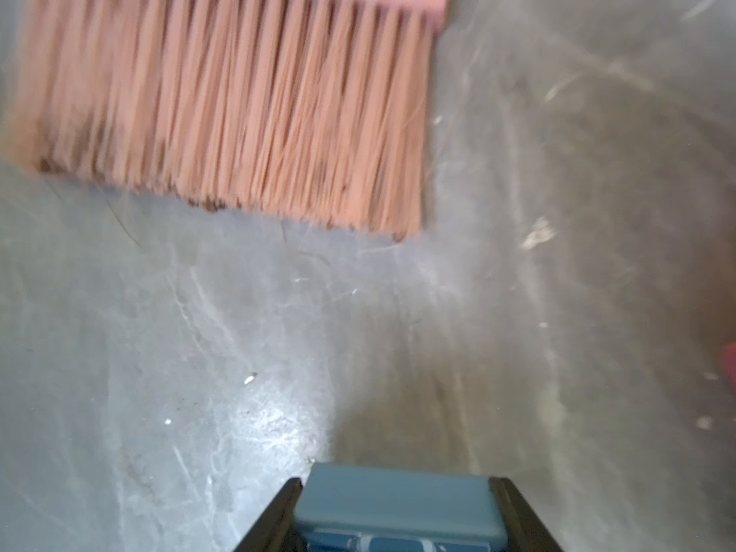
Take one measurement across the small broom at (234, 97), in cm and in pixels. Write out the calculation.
Real size ≈ 11.8 cm
Opposite edges: (17, 73), (425, 119)
Size in pixels = √((425 − 17)² + (119 − 73)²) = 411 px
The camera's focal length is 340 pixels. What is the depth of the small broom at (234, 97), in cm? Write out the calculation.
Depth = focal length × real size ÷ size in pixels = 340 × 11.8 ÷ 411 = 9.8 cm
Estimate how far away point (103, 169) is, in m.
0.097
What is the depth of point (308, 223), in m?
0.109
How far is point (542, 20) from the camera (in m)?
0.107
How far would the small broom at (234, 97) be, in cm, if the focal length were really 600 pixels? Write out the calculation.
Depth = focal length × real size ÷ size in pixels = 600 × 11.8 ÷ 411 = 17.2 cm
